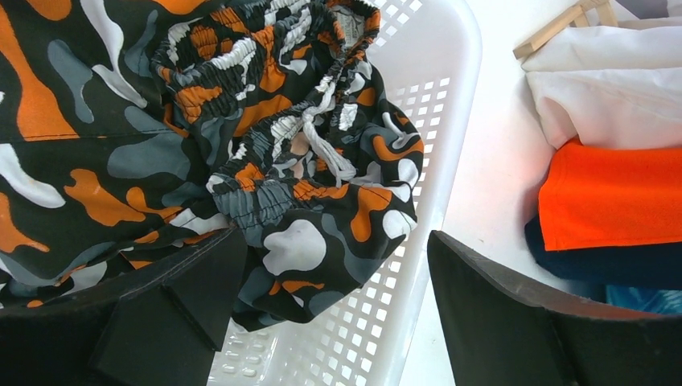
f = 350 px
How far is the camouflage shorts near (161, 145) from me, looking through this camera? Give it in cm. 18.3 centimeters.
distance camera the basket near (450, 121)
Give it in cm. 23.3 centimeters.
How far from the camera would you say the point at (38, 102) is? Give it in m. 0.144 meters.
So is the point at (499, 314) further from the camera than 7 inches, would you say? No.
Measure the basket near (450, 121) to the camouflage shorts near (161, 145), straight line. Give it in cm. 17.7 centimeters.
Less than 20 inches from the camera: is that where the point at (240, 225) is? Yes.
